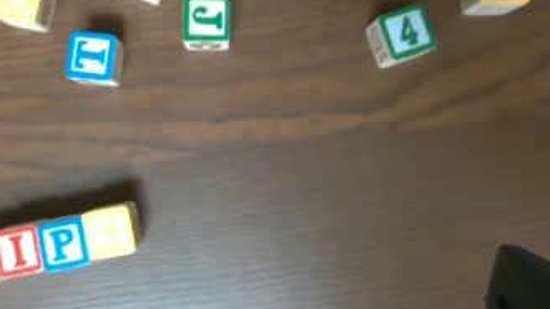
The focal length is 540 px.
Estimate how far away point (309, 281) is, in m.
0.360
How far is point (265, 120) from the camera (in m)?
0.370
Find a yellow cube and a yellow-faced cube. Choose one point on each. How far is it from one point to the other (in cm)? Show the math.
Yellow cube: at (112, 223), depth ≈ 34.0 cm
Yellow-faced cube: at (24, 4), depth ≈ 35.5 cm
Difference in the image plane ≈ 15.4 cm
Depth difference = 35.5 − 34.0 = 1.5 cm
Straight-line distance = √(difference in the image plane² + depth difference²) = √(15.4² + 1.5²) = 15.5 cm
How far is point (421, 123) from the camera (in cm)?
36.3
